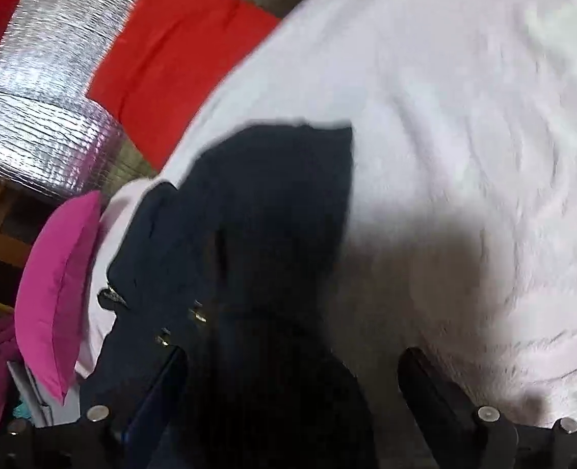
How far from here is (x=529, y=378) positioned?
0.071m

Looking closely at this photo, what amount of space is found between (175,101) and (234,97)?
21.0 cm

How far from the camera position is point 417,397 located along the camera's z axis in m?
0.086

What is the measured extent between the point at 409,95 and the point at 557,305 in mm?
130

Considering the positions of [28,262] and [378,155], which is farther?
[28,262]

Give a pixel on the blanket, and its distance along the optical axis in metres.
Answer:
[514, 133], 0.102 metres

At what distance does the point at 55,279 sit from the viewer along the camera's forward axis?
1.322ft

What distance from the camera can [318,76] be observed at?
0.235 metres

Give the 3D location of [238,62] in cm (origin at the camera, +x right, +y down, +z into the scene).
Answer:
(-8.2, -29.2, 46.9)

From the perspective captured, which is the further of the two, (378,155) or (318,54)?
(318,54)

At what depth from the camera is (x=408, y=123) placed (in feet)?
0.485

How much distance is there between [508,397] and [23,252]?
103.4 centimetres

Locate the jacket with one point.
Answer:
[264,220]

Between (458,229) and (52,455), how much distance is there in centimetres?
15.3

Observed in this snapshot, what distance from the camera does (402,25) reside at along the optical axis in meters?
0.181

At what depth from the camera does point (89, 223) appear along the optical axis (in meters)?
0.428

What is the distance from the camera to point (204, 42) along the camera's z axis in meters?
0.473

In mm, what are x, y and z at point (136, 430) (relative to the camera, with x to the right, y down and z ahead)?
(-40, 51, 64)

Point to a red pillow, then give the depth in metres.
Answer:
(182, 47), 0.484 metres

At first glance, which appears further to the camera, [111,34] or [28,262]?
[111,34]
